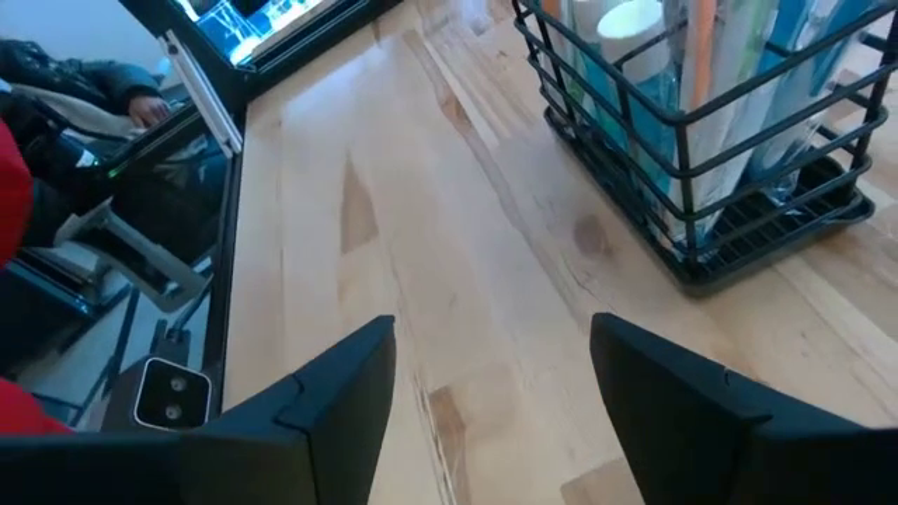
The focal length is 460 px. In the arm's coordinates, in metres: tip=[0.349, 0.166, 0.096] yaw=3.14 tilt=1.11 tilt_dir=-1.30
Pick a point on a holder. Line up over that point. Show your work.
Holder: at (716, 133)
Going straight down, the gripper lands at: (612, 445)
Error right in the image ≈ 0.067 m
Error up in the image ≈ 0.063 m
Image right, in the arm's axes = (cos(yaw), sin(yaw)) = (cos(3.14), sin(3.14)) = (-1.000, 0.002)
Image up, in the arm's axes = (-sin(yaw), cos(yaw)) = (-0.002, -1.000)
Move = error right × image right + error up × image up = 0.067 × (-1.000, 0.002) + 0.063 × (-0.002, -1.000) = (-0.067, -0.063) m
Target = tip + move = (0.349, 0.166) + (-0.067, -0.063) = (0.282, 0.103) m
Length of the move = √((-0.067)² + (-0.063)²) = 0.092 m
Lined up before moving (within 0.02 m)? 0.092 ≥ 0.02, so no
